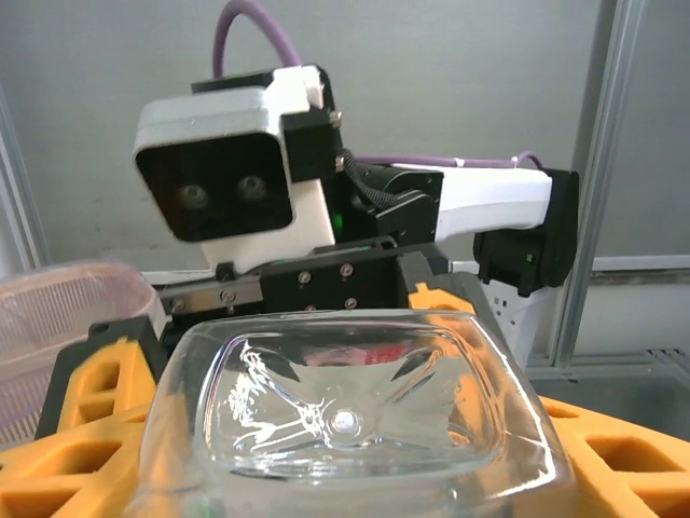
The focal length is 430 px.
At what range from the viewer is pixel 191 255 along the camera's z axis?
85.8 centimetres

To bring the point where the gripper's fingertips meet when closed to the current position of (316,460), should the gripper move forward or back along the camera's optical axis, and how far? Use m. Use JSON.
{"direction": "back", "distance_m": 0.034}

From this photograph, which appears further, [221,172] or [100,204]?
[100,204]

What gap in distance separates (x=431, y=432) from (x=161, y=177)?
101mm

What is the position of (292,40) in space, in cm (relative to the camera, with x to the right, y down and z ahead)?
(-8.1, -37.2, 71.8)

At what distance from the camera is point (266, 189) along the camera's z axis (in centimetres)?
13.4

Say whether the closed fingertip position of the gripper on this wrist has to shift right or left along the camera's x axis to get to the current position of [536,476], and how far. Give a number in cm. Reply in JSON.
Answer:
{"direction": "right", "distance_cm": 2.5}

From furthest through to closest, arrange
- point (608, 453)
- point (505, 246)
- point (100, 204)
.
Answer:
1. point (100, 204)
2. point (505, 246)
3. point (608, 453)

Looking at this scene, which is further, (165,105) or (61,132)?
(61,132)

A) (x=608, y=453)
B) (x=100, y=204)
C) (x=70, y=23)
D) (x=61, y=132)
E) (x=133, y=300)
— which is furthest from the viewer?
(x=100, y=204)

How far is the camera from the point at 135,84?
2.420 ft

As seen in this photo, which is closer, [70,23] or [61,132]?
[70,23]

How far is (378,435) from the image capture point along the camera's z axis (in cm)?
6.3

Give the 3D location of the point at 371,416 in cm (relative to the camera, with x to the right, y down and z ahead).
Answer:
(0.5, 2.4, 6.6)

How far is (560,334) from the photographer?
865 millimetres

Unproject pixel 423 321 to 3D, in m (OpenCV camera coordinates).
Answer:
(0.016, 0.012, 0.080)

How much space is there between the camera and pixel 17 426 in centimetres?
45.2

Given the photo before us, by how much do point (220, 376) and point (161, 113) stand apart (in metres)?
0.086

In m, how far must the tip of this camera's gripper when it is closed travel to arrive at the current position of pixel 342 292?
0.075

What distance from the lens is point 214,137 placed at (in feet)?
0.383

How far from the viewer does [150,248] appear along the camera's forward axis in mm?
852

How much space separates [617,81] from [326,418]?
85.1 centimetres

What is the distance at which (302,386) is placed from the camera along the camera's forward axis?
70mm

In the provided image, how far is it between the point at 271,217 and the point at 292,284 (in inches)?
1.17

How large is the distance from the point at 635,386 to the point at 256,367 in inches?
39.16

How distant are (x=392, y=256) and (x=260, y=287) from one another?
2.07 inches

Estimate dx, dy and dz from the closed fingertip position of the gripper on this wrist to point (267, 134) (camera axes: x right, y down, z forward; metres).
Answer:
(-0.022, -0.070, 0.026)
